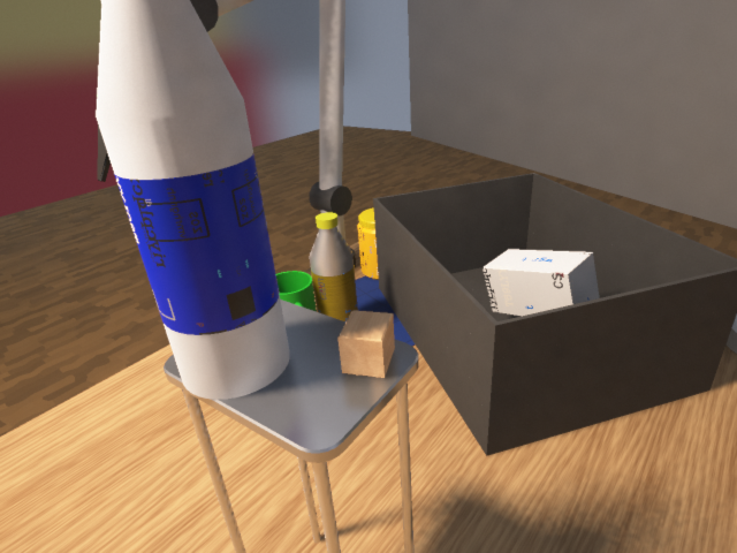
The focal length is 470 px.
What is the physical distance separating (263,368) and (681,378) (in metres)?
0.52

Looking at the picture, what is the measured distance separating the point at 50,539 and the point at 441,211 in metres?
0.67

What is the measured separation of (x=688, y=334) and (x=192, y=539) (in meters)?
0.55

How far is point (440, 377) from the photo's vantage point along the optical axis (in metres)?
0.61

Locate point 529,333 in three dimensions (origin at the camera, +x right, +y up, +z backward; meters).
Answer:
(0.153, -0.054, -0.447)

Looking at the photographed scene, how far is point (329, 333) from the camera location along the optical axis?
286 millimetres

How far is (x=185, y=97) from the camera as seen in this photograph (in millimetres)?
179

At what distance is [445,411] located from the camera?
575 mm

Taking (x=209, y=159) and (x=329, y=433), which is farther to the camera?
(x=329, y=433)

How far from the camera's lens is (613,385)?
20.36 inches

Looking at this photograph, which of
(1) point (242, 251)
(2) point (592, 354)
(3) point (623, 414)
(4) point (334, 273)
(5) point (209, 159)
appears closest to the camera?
(5) point (209, 159)

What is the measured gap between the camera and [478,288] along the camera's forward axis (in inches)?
32.39

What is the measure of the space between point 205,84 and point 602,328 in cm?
43.5

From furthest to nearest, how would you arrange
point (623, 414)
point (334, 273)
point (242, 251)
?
point (334, 273) > point (623, 414) > point (242, 251)

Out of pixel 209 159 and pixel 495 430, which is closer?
pixel 209 159

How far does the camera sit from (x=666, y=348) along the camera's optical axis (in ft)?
1.69

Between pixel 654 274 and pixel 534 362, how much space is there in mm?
271

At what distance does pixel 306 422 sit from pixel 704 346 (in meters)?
0.51

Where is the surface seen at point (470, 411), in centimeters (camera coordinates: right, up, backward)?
(11.5, -15.3, -53.2)

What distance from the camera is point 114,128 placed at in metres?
0.18

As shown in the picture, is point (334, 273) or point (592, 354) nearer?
point (592, 354)

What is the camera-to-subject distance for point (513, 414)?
0.49 m

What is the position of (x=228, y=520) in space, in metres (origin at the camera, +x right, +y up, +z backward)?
(-0.098, -0.171, -0.330)
